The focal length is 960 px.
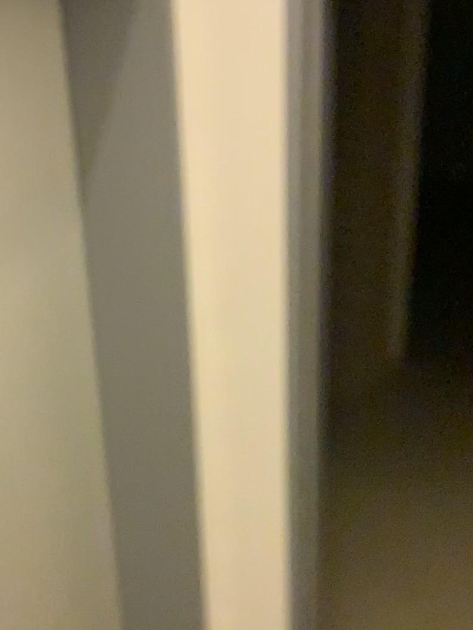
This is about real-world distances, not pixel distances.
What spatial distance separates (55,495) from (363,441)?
7.60ft

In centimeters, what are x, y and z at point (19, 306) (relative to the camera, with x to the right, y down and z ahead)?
(-36, -1, 157)

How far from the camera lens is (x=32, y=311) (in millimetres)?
1617

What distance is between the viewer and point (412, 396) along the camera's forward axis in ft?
14.0

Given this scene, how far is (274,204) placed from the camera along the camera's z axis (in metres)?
1.79

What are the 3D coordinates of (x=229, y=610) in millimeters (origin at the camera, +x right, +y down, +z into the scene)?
(-17, 696, 2240)

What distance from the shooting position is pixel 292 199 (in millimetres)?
1784

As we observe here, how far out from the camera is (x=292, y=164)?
1.74 metres

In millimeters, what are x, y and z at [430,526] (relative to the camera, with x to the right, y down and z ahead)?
(692, 757, 3479)

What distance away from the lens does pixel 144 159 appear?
169 cm

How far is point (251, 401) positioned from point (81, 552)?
1.52ft

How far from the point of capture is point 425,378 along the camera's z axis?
4.43 m

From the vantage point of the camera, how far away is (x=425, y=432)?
403 cm

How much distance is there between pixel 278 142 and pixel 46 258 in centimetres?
46

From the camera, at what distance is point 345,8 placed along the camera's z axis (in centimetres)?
357
